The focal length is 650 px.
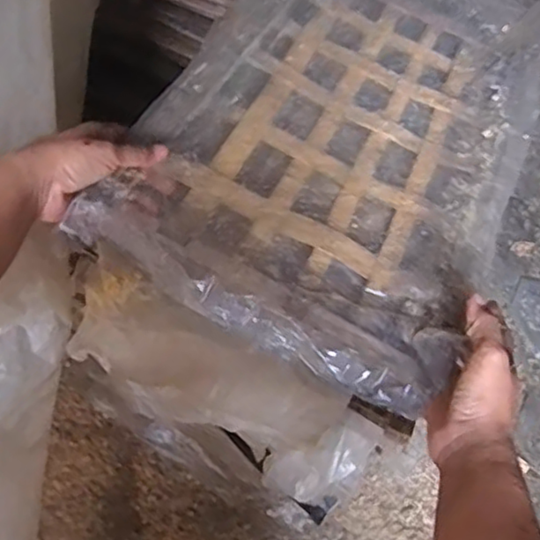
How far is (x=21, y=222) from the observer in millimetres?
470

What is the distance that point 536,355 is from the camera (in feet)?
3.900

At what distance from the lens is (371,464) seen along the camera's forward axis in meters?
1.009

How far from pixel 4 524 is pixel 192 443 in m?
0.355

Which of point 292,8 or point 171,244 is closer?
point 171,244

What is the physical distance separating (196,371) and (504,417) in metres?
0.262

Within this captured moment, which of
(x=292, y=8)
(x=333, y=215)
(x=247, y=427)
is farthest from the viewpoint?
(x=292, y=8)

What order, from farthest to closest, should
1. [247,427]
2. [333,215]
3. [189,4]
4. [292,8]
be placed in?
[189,4]
[292,8]
[247,427]
[333,215]

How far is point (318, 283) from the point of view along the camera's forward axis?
1.769ft

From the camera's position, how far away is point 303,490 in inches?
23.03

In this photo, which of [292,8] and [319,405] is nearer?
[319,405]

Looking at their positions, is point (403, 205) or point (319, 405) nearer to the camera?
point (319, 405)

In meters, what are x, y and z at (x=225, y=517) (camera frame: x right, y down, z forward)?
(-0.061, 0.336, 0.904)

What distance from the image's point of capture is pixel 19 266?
56.1 cm

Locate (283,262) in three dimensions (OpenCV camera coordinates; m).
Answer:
(0.011, -0.007, 0.542)

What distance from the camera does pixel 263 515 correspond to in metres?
0.915

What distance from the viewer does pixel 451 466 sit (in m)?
0.426

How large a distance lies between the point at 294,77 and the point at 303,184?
15.9 centimetres

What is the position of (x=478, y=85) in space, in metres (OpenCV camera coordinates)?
(0.251, -0.222, 0.758)

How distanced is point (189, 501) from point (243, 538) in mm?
88

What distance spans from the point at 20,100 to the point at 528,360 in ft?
3.342

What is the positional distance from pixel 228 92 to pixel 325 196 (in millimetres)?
149

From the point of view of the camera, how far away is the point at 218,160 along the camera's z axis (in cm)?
59.5
